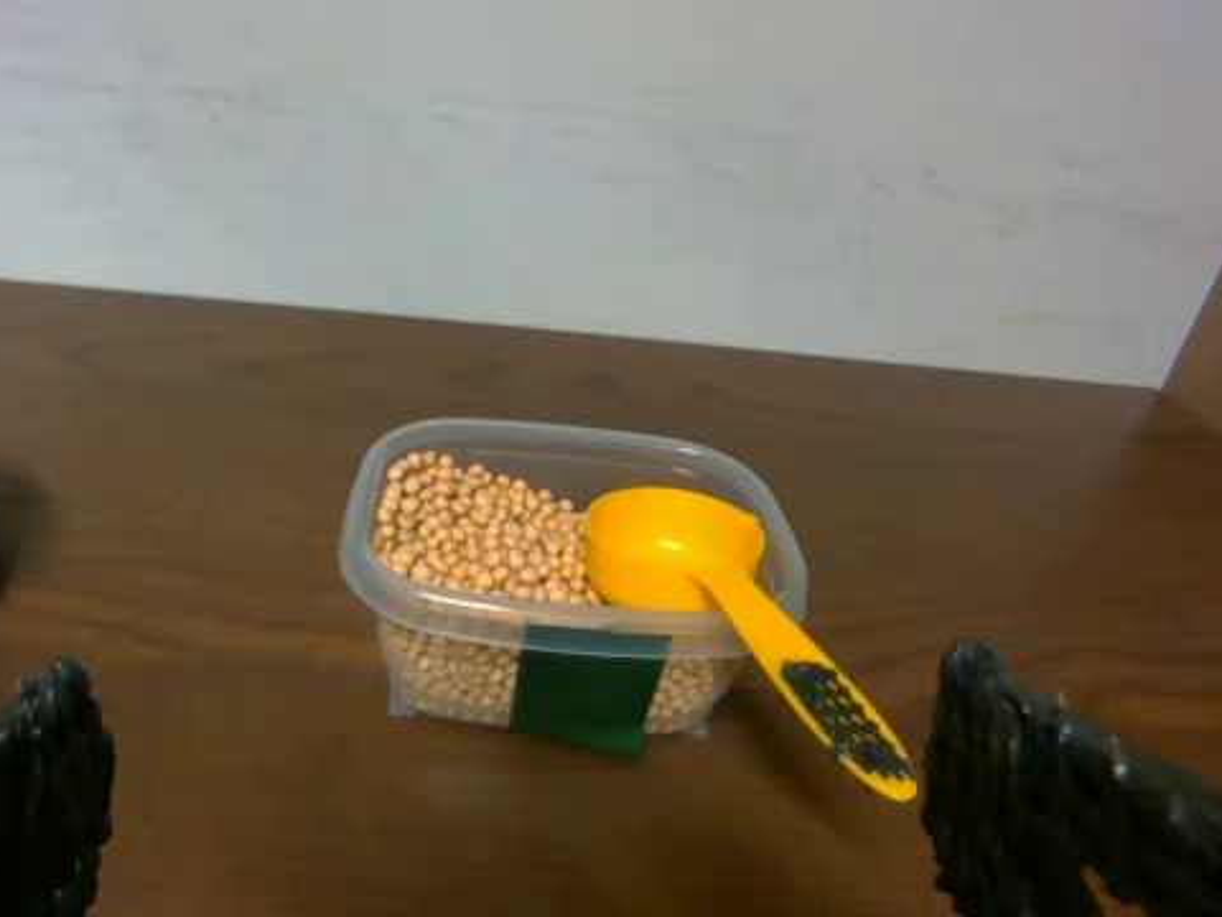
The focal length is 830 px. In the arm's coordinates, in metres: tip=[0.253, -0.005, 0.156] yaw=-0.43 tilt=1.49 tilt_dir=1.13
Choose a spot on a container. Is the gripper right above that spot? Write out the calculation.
Container: pixel (454, 632)
Going straight down, the gripper lands: below the picture
Error right in the picture ≈ -0.007 m
Error up in the picture ≈ 0.130 m
Picture right, in the arm's axes = (cos(yaw), sin(yaw)) = (cos(-0.43), sin(-0.43)) = (0.909, -0.417)
Picture up, in the arm's axes = (-sin(yaw), cos(yaw)) = (0.417, 0.909)
Move = error right · picture right + error up · picture up = -0.007 · (0.909, -0.417) + 0.130 · (0.417, 0.909) = (0.048, 0.121) m
Target = tip + move = (0.253, -0.005) + (0.048, 0.121) = (0.301, 0.116) m
Distance to move = √(0.048² + 0.121²) = 0.130 m
Lined up (within 0.02 m)? 0.130 ≥ 0.02, so no
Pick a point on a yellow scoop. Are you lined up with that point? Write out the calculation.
Yellow scoop: pixel (675, 546)
Going straight down, the gripper lands: below the picture
Error right in the picture ≈ 0.070 m
Error up in the picture ≈ 0.179 m
Picture right, in the arm's axes = (cos(yaw), sin(yaw)) = (cos(-0.43), sin(-0.43)) = (0.909, -0.417)
Picture up, in the arm's axes = (-sin(yaw), cos(yaw)) = (0.417, 0.909)
Move = error right · picture right + error up · picture up = 0.070 · (0.909, -0.417) + 0.179 · (0.417, 0.909) = (0.138, 0.134) m
Target = tip + move = (0.253, -0.005) + (0.138, 0.134) = (0.391, 0.129) m
Distance to move = √(0.138² + 0.134²) = 0.192 m
Lined up (within 0.02 m)? 0.192 ≥ 0.02, so no
